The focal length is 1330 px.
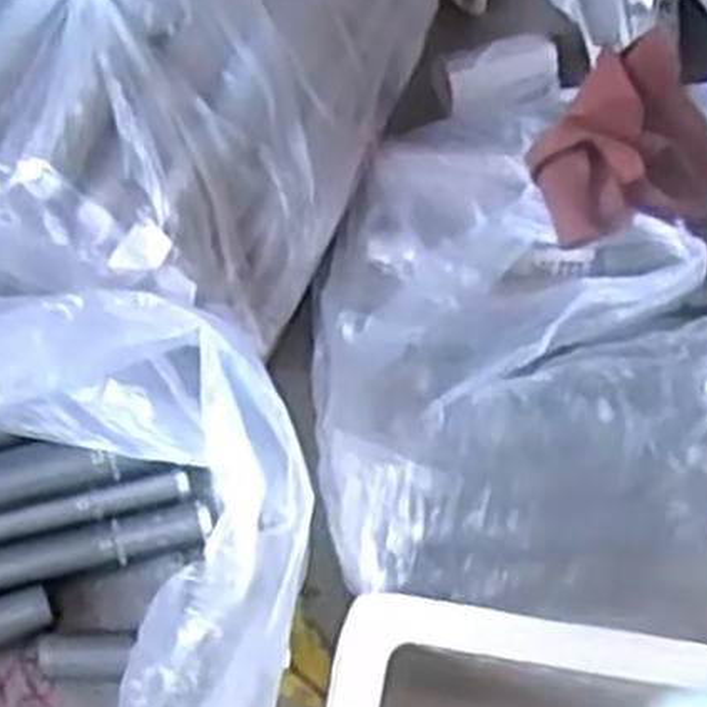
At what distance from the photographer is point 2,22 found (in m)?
0.71

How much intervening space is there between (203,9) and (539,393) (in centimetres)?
26.6

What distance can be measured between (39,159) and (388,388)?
0.21 m

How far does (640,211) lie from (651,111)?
0.09m

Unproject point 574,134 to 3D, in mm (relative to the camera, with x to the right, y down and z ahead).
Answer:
(119, -117, 735)

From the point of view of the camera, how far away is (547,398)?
69.0 centimetres

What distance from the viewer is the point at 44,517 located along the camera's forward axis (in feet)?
2.31

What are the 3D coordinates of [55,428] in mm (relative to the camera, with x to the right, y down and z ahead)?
(-156, 40, 693)

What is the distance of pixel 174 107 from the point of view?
702 mm

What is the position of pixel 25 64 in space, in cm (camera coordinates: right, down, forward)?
(-16.9, -14.8, 69.7)

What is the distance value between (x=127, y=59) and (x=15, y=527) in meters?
0.25

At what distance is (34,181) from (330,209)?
165 millimetres

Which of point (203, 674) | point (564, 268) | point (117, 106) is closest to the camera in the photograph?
point (203, 674)

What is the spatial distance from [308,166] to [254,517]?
0.20 metres

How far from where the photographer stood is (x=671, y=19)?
0.84 m

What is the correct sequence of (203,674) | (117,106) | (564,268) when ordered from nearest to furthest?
(203,674), (117,106), (564,268)

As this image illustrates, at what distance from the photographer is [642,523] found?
25.66 inches

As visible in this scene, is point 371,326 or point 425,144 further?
point 425,144

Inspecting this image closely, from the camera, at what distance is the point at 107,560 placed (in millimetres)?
700

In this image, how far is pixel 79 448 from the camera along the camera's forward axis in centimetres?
70.5

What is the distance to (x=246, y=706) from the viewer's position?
2.096ft

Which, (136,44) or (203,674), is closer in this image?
(203,674)
